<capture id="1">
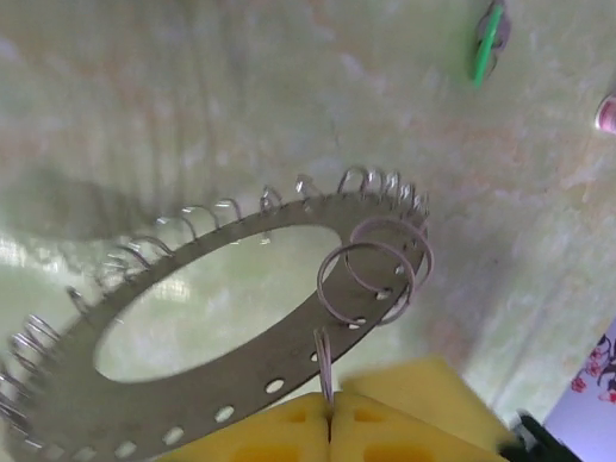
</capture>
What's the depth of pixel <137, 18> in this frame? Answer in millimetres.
Maybe 183 millimetres.

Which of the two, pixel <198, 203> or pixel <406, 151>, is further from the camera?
Pixel <406, 151>.

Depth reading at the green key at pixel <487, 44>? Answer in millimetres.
Its depth is about 265 millimetres.

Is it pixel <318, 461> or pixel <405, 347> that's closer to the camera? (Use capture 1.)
Should be pixel <318, 461>.

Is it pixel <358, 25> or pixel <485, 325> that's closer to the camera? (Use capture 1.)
That's pixel <358, 25>.

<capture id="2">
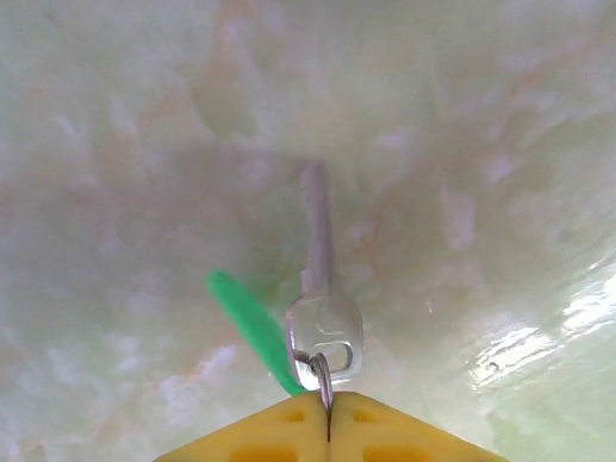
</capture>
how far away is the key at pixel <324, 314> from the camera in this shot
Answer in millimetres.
That's 112 millimetres.

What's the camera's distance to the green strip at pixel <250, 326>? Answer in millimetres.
Estimated at 131 millimetres.

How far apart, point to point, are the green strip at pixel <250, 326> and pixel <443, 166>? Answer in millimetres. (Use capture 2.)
Straight line: 68 millimetres.

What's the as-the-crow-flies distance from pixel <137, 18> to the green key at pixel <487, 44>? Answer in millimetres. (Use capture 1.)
Close to 189 millimetres.

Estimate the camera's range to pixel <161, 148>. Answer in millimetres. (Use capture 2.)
Roughly 130 millimetres.

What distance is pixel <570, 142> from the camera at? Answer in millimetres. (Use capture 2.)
It's about 98 millimetres away.

